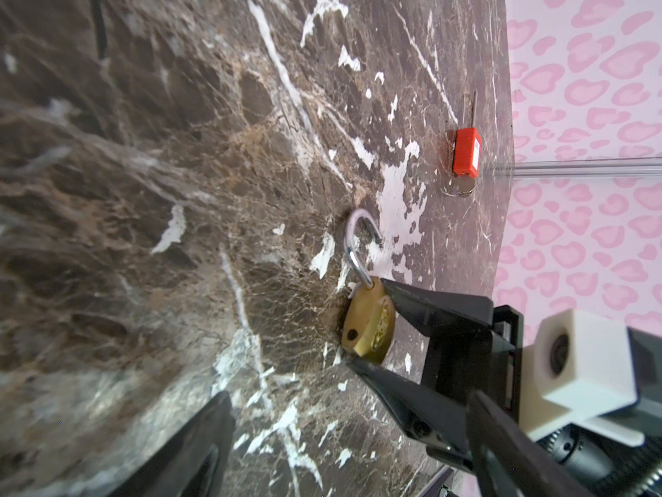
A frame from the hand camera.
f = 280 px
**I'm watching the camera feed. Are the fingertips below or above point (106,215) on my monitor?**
Below

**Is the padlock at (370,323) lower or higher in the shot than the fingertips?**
Higher

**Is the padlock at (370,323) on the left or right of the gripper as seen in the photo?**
Right

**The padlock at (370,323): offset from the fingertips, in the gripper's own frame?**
Right: 1.6 cm, then down: 2.7 cm, then forward: 7.1 cm

